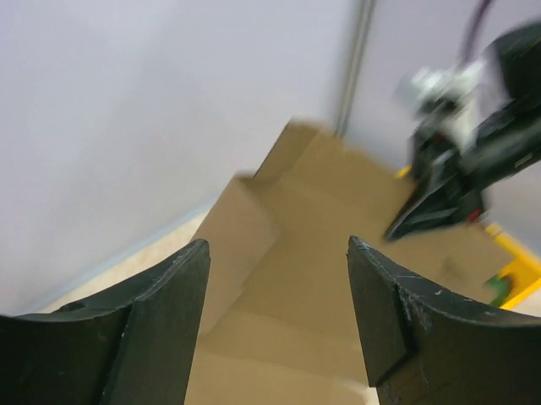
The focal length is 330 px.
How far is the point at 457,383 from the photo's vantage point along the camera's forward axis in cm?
6.1

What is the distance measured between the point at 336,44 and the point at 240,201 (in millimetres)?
728

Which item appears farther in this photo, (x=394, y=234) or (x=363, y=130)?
(x=363, y=130)

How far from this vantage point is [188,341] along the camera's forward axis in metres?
0.115

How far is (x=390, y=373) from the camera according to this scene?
0.294 ft

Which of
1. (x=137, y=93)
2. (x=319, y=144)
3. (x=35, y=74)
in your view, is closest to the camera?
(x=319, y=144)

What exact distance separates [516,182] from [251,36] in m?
0.675

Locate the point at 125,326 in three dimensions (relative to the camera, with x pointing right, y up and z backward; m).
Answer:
(-0.032, -0.026, -0.069)

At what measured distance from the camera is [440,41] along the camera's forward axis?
2.384ft

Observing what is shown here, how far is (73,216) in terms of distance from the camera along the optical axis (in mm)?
575

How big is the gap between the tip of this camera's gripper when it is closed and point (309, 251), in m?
0.208

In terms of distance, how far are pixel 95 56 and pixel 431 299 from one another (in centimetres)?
52.7

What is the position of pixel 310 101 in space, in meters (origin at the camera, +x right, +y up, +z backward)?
(0.097, 0.274, -0.890)

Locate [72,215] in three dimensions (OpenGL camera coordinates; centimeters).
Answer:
(-35.4, -2.2, -57.2)

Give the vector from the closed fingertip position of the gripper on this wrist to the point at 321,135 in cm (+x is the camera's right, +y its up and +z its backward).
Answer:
(3.8, 7.6, -12.7)

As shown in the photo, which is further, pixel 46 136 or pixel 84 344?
pixel 46 136

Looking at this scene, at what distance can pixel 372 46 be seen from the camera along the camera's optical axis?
851mm

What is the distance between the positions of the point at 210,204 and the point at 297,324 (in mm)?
464

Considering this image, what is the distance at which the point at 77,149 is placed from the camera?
515 millimetres

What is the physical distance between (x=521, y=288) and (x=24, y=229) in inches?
35.36

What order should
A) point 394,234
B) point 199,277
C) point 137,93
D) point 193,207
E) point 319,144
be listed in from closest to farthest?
point 199,277 < point 319,144 < point 394,234 < point 137,93 < point 193,207

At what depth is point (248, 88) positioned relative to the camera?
27.46 inches

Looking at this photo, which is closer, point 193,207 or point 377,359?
point 377,359

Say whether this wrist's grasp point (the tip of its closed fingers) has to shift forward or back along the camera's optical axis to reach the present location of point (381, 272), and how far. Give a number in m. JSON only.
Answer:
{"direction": "back", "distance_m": 0.049}

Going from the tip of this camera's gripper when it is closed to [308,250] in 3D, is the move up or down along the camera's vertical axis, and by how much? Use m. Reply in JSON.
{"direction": "down", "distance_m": 0.031}

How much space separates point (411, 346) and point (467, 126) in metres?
0.260

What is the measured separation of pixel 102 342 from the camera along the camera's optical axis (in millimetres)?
60
